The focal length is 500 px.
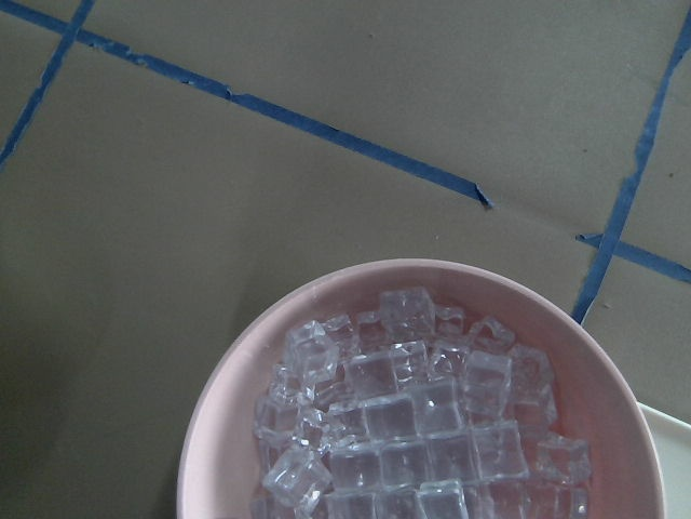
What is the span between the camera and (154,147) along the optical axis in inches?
13.63

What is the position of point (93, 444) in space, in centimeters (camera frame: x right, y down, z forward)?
(-16.3, 12.0, 32.0)

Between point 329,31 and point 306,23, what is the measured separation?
1.8cm

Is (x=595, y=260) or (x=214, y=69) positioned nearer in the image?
(x=595, y=260)

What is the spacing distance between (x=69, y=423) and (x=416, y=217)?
0.860ft

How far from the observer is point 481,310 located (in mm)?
258

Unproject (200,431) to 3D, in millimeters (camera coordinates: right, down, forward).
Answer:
(-65, 77, 220)

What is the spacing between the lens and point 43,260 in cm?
34.0

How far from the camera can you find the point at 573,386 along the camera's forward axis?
0.795ft

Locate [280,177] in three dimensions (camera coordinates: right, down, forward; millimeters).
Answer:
(-45, -54, 338)

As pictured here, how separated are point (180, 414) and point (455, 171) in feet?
0.781

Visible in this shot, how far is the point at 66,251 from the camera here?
34.0 cm

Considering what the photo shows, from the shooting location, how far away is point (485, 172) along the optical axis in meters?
0.330

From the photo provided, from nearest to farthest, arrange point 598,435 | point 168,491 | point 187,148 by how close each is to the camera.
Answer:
point 598,435 → point 168,491 → point 187,148

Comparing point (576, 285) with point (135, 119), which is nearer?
point (576, 285)

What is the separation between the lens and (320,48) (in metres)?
0.349

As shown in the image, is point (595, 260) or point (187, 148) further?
point (187, 148)

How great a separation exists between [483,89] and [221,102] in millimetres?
180

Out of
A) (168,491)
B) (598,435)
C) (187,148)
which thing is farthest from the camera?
(187,148)

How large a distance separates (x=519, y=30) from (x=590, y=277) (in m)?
0.174

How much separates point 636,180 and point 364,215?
178 mm

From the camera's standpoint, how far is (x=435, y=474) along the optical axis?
24.3 centimetres

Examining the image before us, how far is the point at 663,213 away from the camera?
0.319 m
